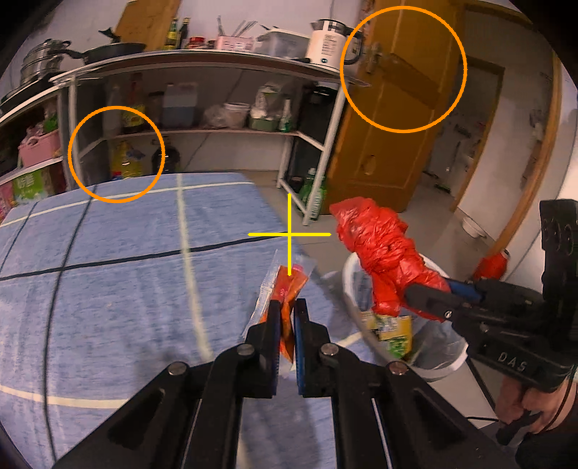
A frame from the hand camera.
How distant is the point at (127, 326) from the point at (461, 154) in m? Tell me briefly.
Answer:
Straight line: 4.062 m.
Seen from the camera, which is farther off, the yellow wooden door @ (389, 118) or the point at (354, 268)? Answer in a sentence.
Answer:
The yellow wooden door @ (389, 118) is the more distant one.
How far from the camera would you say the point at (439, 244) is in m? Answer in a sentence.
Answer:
The point at (439, 244) sits about 1.278 m away.
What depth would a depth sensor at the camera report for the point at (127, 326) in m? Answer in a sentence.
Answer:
I'd estimate 0.146 m.
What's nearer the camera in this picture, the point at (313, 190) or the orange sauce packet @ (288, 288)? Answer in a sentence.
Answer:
It's the orange sauce packet @ (288, 288).
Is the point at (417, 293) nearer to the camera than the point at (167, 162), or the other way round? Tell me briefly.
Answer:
Should be the point at (417, 293).
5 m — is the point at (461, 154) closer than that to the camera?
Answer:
Yes.
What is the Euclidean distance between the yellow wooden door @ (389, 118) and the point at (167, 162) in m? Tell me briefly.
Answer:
Around 1.124 m.
